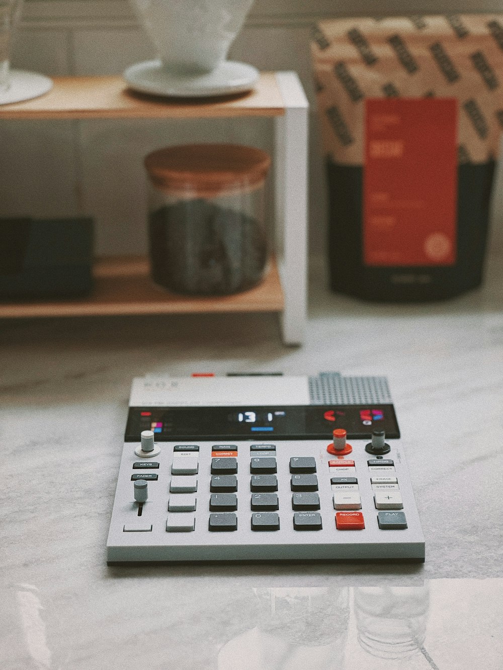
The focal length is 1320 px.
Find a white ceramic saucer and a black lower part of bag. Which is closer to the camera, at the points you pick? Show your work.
White ceramic saucer: pixel (191, 84), depth ~ 100.1 cm
Black lower part of bag: pixel (406, 275), depth ~ 110.6 cm
Depths: 100.1 < 110.6
Answer: white ceramic saucer
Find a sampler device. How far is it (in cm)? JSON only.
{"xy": [262, 472], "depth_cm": 85.7}
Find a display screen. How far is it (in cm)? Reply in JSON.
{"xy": [260, 422], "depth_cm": 91.2}
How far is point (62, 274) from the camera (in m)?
1.033
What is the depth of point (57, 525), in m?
0.836
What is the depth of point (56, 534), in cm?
82.9
